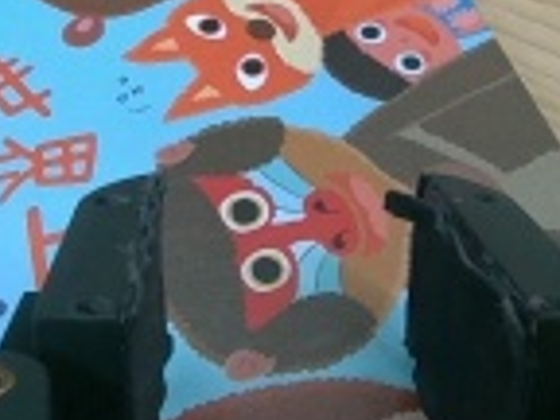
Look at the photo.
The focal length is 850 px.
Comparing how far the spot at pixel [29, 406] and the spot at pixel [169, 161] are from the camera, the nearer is the spot at pixel [29, 406].
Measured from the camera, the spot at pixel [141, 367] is 7.5cm away.
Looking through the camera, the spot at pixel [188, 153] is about 13.6cm away.
